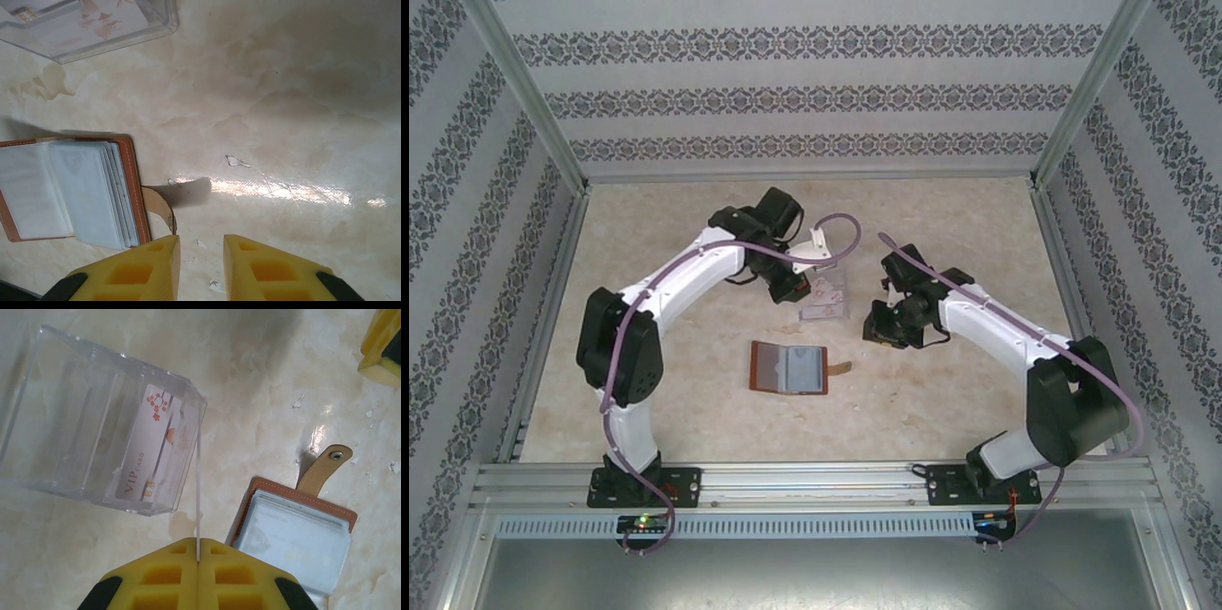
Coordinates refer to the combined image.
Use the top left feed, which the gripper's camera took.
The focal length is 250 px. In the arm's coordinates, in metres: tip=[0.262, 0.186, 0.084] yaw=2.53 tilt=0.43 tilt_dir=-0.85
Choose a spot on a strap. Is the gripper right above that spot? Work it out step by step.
Strap: at (159, 210)
Going straight down, the gripper lands at: (249, 171)
Gap right in the picture: about -0.067 m
Gap up in the picture: about -0.044 m
Picture right, in the arm's axes = (cos(yaw), sin(yaw)) = (cos(2.53), sin(2.53)) = (-0.819, 0.574)
Picture up, in the arm's axes = (-sin(yaw), cos(yaw)) = (-0.574, -0.819)
Move = gap right * picture right + gap up * picture up = -0.067 * (-0.819, 0.574) + (-0.044) * (-0.574, -0.819) = (0.080, -0.002) m
New position = tip + move = (0.262, 0.186) + (0.080, -0.002) = (0.342, 0.184) m
Distance to move = sqrt(0.080^2 + (-0.002)^2) = 0.080 m
Lined up (within 0.02 m)? 0.080 >= 0.02, so no
